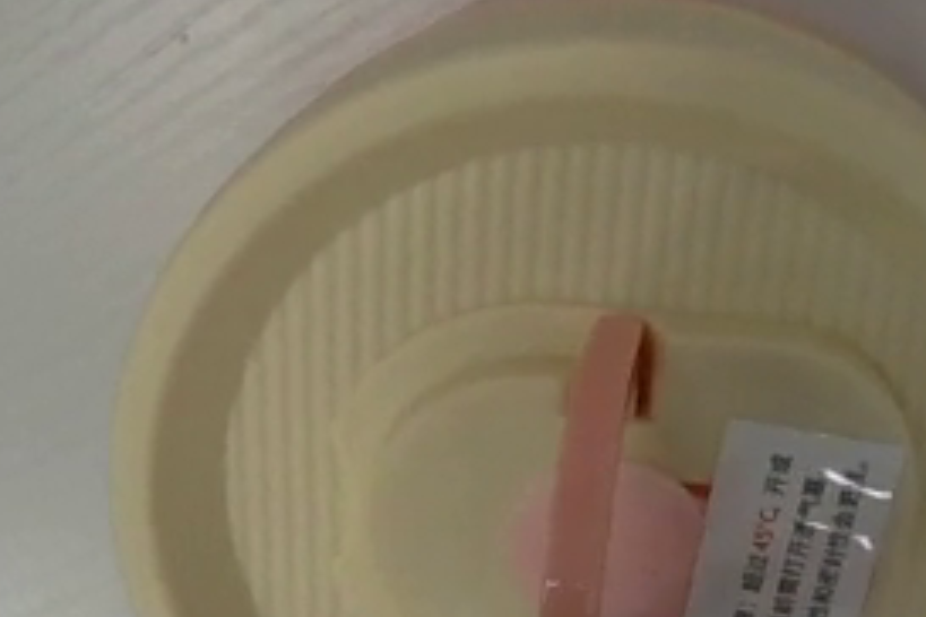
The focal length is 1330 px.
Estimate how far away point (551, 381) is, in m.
0.146
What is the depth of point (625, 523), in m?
0.151
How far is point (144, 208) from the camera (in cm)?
20.6
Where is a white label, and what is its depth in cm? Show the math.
Location: (795, 496)
Edge pixels: (698, 562), (863, 600)
Size in pixels = √((863 - 698)² + (600 - 562)²) = 169 px
True size ≈ 2.0 cm
Distance from the camera = focal length × true size / size in pixels = 1330 × 2.0 / 169 = 15.7 cm
